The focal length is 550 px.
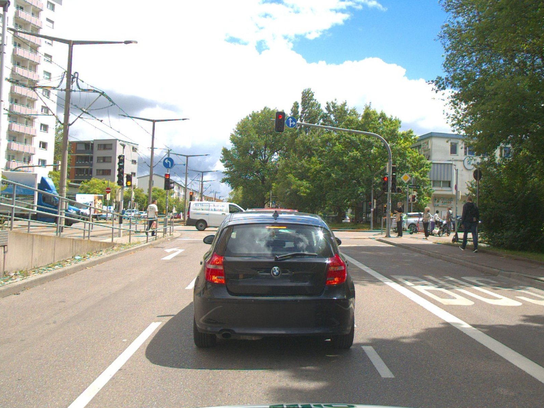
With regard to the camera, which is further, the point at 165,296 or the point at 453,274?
the point at 453,274

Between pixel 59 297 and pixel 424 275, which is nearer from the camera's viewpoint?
pixel 59 297

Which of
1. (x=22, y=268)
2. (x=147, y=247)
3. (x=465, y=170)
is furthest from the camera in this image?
(x=465, y=170)

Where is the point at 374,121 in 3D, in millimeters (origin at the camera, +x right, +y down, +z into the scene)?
(11121, -8462, 59113)

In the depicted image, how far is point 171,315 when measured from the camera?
24.8ft

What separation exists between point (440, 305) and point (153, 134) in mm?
46962

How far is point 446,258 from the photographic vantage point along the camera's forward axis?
17.1 meters

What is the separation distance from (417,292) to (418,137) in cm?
5006

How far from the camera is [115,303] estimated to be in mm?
8577

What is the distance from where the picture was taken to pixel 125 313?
770cm

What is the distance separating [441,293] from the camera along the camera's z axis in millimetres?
9907

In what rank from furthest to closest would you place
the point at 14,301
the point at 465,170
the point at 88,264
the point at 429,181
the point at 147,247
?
the point at 465,170
the point at 429,181
the point at 147,247
the point at 88,264
the point at 14,301

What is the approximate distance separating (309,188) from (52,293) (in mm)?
55416

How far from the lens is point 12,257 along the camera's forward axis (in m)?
10.4

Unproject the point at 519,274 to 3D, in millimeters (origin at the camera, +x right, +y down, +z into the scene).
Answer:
(5536, 1503, 12176)

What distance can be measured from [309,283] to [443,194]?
6164 centimetres

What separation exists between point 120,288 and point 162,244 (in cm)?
1187

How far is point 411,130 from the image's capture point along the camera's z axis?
2272 inches

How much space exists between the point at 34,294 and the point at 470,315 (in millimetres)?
6924

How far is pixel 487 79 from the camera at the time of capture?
56.0 ft

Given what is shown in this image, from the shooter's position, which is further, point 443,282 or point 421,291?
point 443,282

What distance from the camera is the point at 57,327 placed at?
6828 millimetres

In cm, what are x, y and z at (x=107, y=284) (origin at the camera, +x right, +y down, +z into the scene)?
(-310, 145, 1044)
